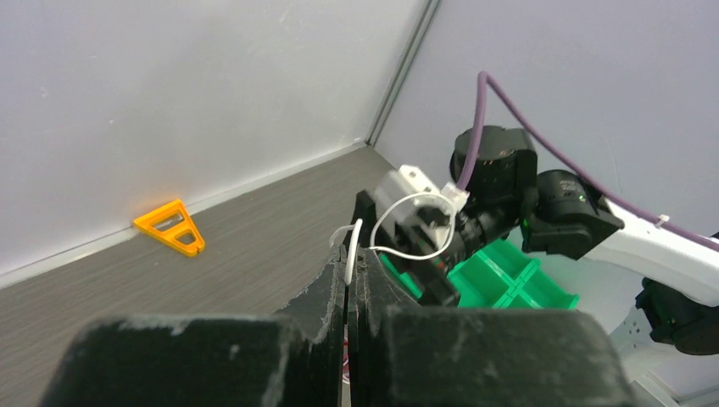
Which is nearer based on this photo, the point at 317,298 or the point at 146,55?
the point at 317,298

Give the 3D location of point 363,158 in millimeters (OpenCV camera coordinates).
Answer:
(11, -136, 1078)

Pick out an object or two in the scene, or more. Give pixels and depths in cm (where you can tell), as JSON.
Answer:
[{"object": "orange triangle", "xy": [169, 227], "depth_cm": 71.3}, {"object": "white cable", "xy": [351, 253]}]

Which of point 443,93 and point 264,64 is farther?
point 443,93

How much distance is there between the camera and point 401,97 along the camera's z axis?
3.445ft

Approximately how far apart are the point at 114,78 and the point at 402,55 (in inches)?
27.13

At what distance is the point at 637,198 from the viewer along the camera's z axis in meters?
0.759

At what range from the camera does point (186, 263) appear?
2.220 ft

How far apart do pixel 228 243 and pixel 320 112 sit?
38.0cm

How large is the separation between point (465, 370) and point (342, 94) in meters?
0.924

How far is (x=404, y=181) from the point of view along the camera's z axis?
290 millimetres

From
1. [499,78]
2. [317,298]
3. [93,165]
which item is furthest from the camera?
[499,78]

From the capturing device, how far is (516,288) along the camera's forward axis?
2.621 ft

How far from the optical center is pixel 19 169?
1.605 ft

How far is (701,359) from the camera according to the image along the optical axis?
0.785m

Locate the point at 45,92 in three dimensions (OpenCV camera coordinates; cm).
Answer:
(-39.0, -13.9, 45.0)

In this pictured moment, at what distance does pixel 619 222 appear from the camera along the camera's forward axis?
13.54 inches

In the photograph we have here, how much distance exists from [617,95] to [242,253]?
807mm
